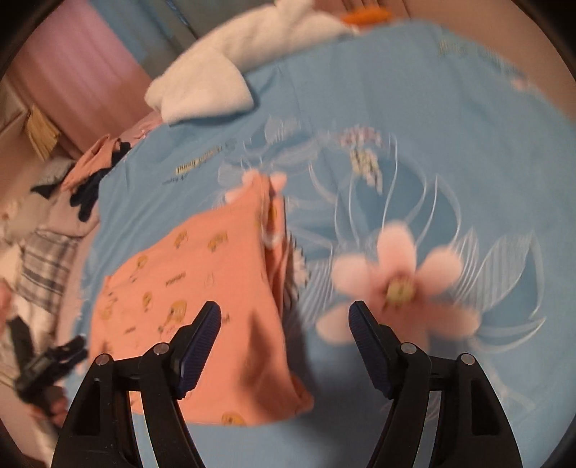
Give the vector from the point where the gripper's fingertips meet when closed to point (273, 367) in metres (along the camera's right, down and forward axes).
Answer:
(-0.010, 0.044, 0.003)

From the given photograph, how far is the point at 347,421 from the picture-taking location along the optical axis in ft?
0.334

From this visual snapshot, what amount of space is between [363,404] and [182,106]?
564 mm

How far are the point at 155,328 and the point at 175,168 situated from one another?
0.339m

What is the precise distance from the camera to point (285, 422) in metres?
0.116

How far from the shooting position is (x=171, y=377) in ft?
0.200

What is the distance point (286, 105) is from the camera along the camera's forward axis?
1.079 ft

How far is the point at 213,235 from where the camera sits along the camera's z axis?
0.223 m

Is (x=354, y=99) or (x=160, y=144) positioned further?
(x=160, y=144)

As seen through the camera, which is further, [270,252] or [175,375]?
[270,252]

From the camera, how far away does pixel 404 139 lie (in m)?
0.192

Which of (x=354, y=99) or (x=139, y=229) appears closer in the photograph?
(x=354, y=99)

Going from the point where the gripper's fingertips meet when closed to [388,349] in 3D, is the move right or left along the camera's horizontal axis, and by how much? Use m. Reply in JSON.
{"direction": "right", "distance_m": 0.038}

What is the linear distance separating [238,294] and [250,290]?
0.042 feet

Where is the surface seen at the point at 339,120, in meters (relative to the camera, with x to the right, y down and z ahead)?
(0.067, -0.163, 0.246)

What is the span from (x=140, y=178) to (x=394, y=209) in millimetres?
580

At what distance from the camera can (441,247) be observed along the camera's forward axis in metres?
0.132

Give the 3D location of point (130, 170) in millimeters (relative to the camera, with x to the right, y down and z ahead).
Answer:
(-438, -214, 482)

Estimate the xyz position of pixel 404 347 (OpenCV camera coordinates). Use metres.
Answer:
(0.046, 0.039, 0.071)

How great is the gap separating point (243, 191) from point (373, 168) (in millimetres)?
155

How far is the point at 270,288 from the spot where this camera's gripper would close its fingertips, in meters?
0.039

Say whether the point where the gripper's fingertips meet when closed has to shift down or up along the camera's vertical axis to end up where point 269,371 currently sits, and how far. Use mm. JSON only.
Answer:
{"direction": "down", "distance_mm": 47}

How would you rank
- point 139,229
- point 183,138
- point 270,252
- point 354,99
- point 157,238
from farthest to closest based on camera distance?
point 183,138, point 139,229, point 157,238, point 354,99, point 270,252

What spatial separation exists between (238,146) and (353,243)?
27.3cm

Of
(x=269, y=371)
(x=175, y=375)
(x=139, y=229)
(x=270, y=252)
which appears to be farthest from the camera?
(x=139, y=229)

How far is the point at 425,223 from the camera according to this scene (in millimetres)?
146

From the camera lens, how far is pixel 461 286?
11.2cm
